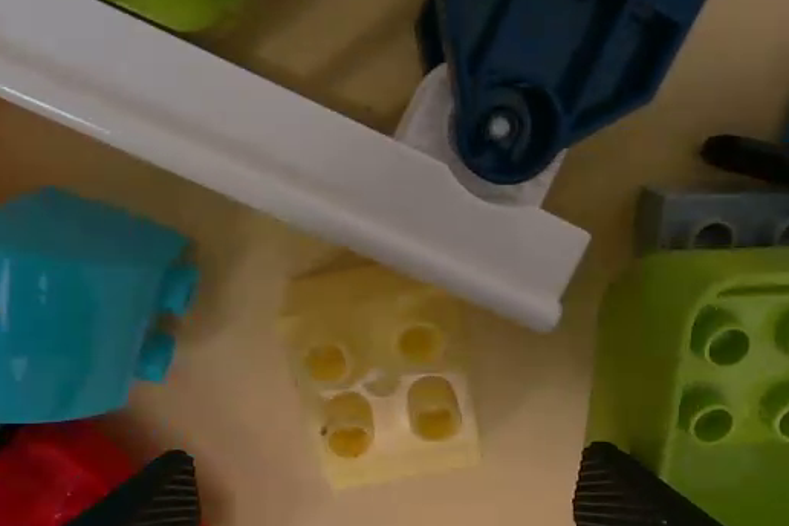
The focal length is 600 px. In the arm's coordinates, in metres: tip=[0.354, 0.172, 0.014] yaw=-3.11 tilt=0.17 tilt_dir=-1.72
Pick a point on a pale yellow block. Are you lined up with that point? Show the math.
Pale yellow block: pixel (381, 372)
Where the gripper would land: (385, 403)
Offset right in the image ≈ -0.001 m
Offset up in the image ≈ 0.006 m
Image right, in the arm's axes = (cos(yaw), sin(yaw)) = (cos(-3.11), sin(-3.11)) = (-1.000, -0.032)
Image up, in the arm's axes = (-sin(yaw), cos(yaw)) = (0.032, -1.000)
Move = offset right · image right + offset up · image up = -0.001 · (-1.000, -0.032) + 0.006 · (0.032, -1.000) = (0.001, -0.006) m
Goal = tip + move = (0.354, 0.172) + (0.001, -0.006) = (0.355, 0.166) m
Distance to move = √(0.001² + (-0.006)²) = 0.006 m
Lined up (within 0.02 m)? 0.006 < 0.02, so yes
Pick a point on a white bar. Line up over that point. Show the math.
White bar: pixel (234, 167)
Where the gripper would land: (385, 403)
Offset right in the image ≈ -0.019 m
Offset up in the image ≈ 0.050 m
Image right, in the arm's axes = (cos(yaw), sin(yaw)) = (cos(-3.11), sin(-3.11)) = (-1.000, -0.032)
Image up, in the arm's axes = (-sin(yaw), cos(yaw)) = (0.032, -1.000)
Move = offset right · image right + offset up · image up = -0.019 · (-1.000, -0.032) + 0.050 · (0.032, -1.000) = (0.021, -0.049) m
Goal = tip + move = (0.354, 0.172) + (0.021, -0.049) = (0.375, 0.123) m
Distance to move = √(0.021² + (-0.049)²) = 0.053 m
Already lined up (within 0.02 m)? 0.053 ≥ 0.02, so no
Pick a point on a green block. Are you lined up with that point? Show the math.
Green block: pixel (757, 395)
Where the gripper would land: (385, 403)
Offset right in the image ≈ 0.056 m
Offset up in the image ≈ 0.015 m
Image right, in the arm's axes = (cos(yaw), sin(yaw)) = (cos(-3.11), sin(-3.11)) = (-1.000, -0.032)
Image up, in the arm's axes = (-sin(yaw), cos(yaw)) = (0.032, -1.000)
Move = offset right · image right + offset up · image up = 0.056 · (-1.000, -0.032) + 0.015 · (0.032, -1.000) = (-0.056, -0.017) m
Goal = tip + move = (0.354, 0.172) + (-0.056, -0.017) = (0.298, 0.155) m
Distance to move = √((-0.056)² + (-0.017)²) = 0.059 m
Lined up (within 0.02 m)? 0.059 ≥ 0.02, so no
